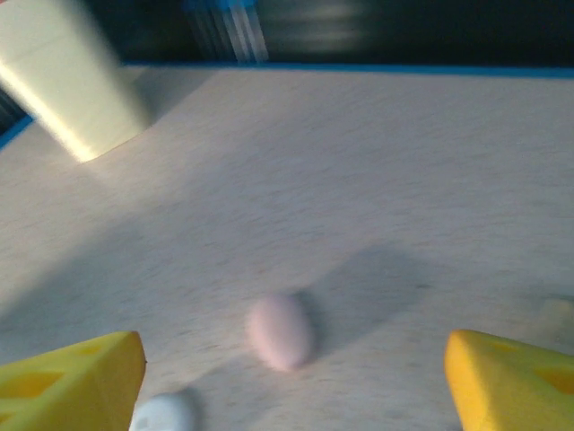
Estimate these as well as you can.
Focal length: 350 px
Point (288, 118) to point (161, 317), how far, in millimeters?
Roughly 281 millimeters in a straight line.
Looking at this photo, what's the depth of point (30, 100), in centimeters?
I'd say 42.6 centimeters.
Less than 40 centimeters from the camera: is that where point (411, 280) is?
yes
